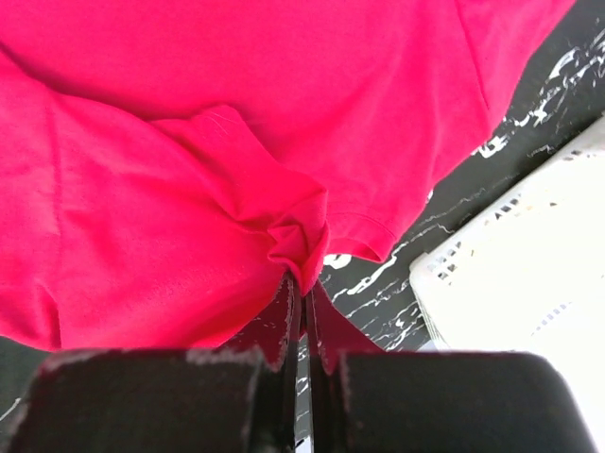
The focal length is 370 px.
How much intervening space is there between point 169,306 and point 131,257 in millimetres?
29

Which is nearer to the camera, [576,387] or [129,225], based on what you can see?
[129,225]

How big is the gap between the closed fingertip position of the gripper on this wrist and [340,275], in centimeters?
15.0

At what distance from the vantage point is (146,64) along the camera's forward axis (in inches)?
5.72

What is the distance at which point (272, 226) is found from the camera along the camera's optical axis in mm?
163

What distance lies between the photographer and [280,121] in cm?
18.6

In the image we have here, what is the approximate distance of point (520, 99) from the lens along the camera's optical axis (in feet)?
0.910

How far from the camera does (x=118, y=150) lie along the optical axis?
5.89 inches

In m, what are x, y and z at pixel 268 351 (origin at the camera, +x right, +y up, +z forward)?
(-0.007, -0.024, 0.072)

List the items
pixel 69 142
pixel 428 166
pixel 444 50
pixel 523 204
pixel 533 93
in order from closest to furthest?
1. pixel 69 142
2. pixel 444 50
3. pixel 428 166
4. pixel 533 93
5. pixel 523 204

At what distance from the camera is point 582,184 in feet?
1.105

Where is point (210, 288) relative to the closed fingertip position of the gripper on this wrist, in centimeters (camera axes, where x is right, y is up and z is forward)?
(-4.5, -0.9, 3.0)

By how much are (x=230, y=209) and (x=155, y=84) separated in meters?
0.061

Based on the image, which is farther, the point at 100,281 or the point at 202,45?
the point at 100,281

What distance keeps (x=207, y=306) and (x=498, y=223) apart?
267 millimetres

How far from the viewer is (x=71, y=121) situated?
0.137 metres

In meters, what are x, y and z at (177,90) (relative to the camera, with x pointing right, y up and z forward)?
(-0.055, 0.060, 0.156)

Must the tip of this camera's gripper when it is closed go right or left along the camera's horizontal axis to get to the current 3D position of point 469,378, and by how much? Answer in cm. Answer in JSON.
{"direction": "right", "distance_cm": 1.6}

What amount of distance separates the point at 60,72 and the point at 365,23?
13.4cm

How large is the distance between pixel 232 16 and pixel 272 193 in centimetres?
7.5

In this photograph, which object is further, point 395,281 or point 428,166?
point 395,281

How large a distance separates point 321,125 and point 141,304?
128mm

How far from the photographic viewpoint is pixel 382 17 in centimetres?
18.1

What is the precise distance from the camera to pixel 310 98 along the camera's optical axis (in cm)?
18.7

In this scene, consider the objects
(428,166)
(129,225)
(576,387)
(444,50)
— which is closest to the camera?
(129,225)

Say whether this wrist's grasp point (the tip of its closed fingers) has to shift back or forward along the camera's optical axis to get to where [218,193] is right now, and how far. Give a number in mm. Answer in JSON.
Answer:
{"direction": "forward", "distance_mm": 20}

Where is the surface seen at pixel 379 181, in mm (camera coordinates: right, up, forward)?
(46, 31, 235)
